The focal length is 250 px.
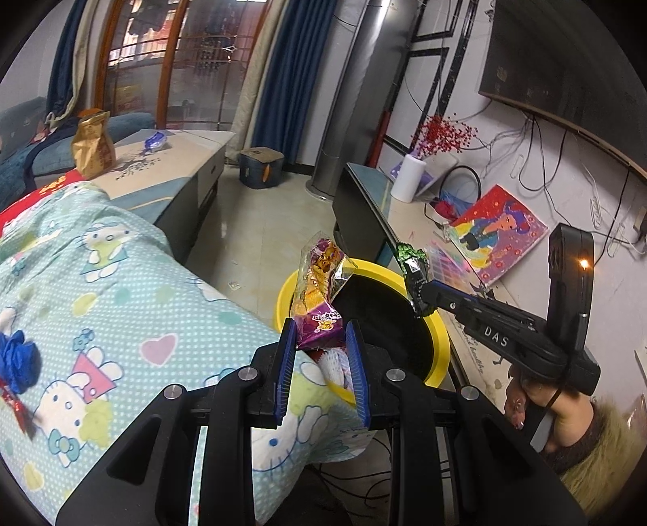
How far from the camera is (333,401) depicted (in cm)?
20.3

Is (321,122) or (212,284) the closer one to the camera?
(212,284)

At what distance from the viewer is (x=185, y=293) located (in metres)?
0.222

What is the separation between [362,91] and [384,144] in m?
0.461

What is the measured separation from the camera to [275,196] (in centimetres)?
168.1

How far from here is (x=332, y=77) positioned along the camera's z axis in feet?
5.126

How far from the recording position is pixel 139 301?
0.200 metres

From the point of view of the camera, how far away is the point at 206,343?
0.191m

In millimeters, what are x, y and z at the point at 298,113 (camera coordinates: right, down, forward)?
(-179, -1190, 1678)

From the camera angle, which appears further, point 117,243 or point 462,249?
point 462,249

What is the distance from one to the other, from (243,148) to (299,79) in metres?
0.719

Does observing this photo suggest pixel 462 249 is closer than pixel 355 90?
Yes

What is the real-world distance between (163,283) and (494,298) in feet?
2.533

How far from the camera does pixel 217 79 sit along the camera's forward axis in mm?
1596

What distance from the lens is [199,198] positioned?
101.6cm

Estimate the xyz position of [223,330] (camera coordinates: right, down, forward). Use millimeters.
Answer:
(-89, 58, 207)

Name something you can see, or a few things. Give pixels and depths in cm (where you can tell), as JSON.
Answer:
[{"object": "yellow-rimmed black trash bin", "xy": [438, 331], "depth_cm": 35.8}, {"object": "brown bag", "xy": [93, 145]}, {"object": "red wrapper", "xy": [20, 408]}, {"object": "low table", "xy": [170, 162], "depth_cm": 80.3}, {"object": "Hello Kitty blanket", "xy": [121, 308], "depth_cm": 18.7}]

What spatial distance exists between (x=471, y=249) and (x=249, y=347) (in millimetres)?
791
